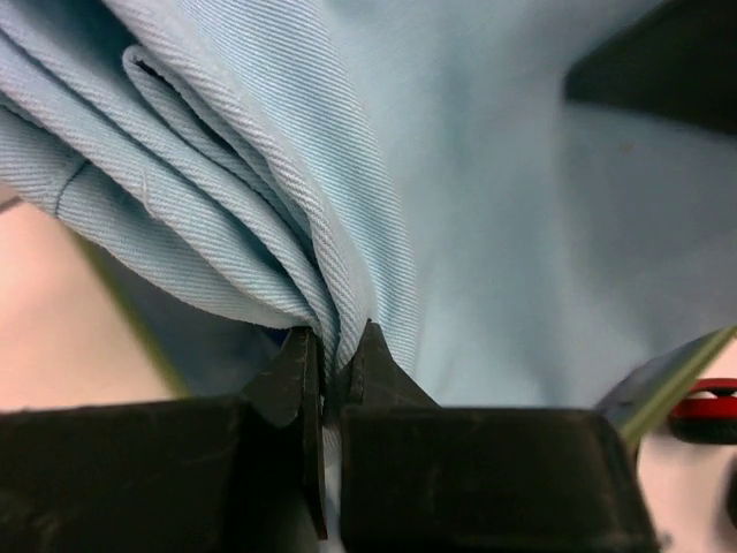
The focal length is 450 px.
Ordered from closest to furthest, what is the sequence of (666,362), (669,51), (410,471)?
(410,471), (669,51), (666,362)

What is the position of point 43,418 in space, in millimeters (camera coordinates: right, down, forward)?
(-25, 11, 34)

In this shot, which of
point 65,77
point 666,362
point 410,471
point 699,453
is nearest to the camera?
point 410,471

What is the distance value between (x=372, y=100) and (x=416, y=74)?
0.80 inches

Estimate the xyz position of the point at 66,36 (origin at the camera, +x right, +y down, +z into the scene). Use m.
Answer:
(-0.072, -0.057, 0.105)

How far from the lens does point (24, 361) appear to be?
1.079ft

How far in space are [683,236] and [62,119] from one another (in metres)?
0.23

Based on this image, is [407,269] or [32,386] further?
[32,386]

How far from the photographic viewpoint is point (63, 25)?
0.344 ft

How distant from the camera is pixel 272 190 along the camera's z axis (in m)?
0.12

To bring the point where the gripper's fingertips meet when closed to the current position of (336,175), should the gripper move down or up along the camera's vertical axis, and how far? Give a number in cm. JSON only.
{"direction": "up", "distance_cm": 4.9}

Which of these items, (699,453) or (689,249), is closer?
(689,249)

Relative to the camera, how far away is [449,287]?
0.19 meters

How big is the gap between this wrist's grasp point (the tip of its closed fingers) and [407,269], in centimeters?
2.8

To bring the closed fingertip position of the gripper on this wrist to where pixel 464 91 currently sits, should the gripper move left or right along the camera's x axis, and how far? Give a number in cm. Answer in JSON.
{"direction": "right", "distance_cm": 4.0}

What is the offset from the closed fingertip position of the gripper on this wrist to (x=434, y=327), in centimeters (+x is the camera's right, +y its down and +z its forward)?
(3.2, 0.2, 3.3)

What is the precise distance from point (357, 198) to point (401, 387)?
68mm

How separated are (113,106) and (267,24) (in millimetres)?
44

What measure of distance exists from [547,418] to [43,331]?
0.40m

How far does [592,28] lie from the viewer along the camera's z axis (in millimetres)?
157

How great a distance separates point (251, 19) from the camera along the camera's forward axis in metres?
0.12

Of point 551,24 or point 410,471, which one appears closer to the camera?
point 410,471

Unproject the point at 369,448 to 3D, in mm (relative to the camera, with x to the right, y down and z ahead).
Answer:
(0, 13, 33)

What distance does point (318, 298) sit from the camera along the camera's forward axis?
4.96 inches

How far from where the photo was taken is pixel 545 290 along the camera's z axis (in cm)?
20.0

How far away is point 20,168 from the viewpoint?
109 millimetres

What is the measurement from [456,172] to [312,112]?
69mm
